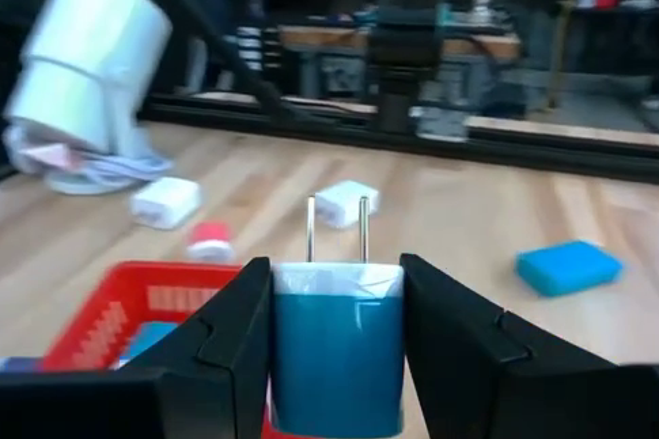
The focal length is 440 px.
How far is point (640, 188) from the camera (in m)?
0.447
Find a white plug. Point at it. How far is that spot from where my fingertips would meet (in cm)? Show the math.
Where the fingertips would meet: pixel (345, 281), depth ≈ 10.9 cm
White plug: pixel (166, 201), depth ≈ 36.7 cm
Forward = object depth − fingertip depth = 36.7 − 10.9 = 25.8 cm
Right of the fingertips ≈ -12.3 cm
Down from the fingertips ≈ -2.1 cm
Distance = √(forward² + right² + down²) = √(25.8² + (-12.3)² + (-2.1)²) = 28.7 cm
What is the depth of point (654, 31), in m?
3.123
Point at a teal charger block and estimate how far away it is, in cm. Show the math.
Location: (563, 269)
Edge pixels: (523, 278), (614, 257)
Size in the image = √((614 − 523)² + (278 − 257)²) = 93 px
Real size ≈ 6.8 cm
Distance = focal length × real size / size in the image = 440 × 6.8 / 93 = 32.2 cm
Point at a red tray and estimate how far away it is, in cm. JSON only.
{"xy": [148, 291], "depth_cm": 23.6}
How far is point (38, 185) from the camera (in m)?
0.447
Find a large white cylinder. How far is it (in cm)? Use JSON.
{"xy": [91, 53], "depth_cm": 39.0}
